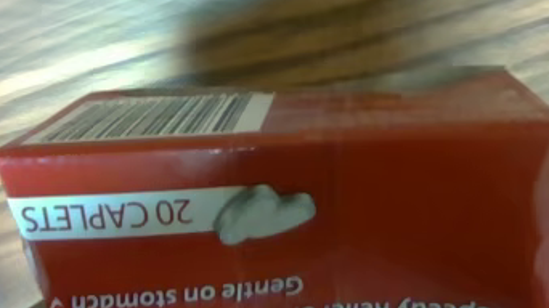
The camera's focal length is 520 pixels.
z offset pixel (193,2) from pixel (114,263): 70 mm
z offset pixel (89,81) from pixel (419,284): 81 mm
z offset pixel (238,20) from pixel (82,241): 72 mm
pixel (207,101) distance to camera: 76 mm
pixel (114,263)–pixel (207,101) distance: 25 mm
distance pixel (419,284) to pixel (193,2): 98 mm
